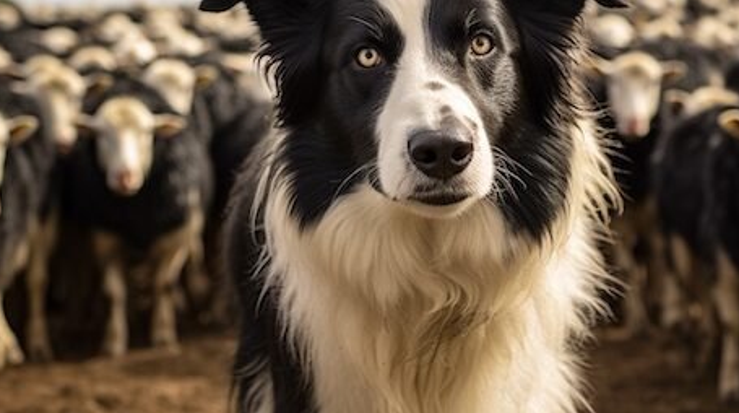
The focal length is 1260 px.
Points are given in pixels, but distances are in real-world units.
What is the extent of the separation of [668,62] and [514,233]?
7.39m

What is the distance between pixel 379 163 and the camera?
3.13 meters

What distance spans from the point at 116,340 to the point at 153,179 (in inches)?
42.6

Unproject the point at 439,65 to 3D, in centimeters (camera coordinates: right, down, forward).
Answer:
(18, -36, 318)

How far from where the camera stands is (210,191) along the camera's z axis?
894 centimetres

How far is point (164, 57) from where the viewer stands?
11.3 m

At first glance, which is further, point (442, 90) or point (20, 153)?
point (20, 153)

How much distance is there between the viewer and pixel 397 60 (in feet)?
10.6

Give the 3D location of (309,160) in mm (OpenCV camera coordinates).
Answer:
(-164, -126, 3444)

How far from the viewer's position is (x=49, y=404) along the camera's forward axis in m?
7.16

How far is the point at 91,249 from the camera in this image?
8.77 m

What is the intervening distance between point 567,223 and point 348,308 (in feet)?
2.13

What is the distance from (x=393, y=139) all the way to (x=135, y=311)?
22.8 feet

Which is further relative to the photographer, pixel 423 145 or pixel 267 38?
pixel 267 38

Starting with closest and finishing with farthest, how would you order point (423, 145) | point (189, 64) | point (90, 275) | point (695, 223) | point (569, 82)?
point (423, 145) → point (569, 82) → point (695, 223) → point (90, 275) → point (189, 64)

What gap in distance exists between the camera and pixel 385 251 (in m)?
3.36

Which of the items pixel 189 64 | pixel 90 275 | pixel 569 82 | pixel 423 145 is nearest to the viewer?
pixel 423 145

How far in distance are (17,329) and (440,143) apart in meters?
6.59

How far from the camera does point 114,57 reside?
1258 cm

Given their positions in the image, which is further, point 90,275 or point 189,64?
point 189,64

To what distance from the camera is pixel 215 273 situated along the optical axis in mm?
9646

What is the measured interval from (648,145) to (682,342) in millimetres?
1584

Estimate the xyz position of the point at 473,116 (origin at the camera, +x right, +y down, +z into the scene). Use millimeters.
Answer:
(253, -219, 3056)
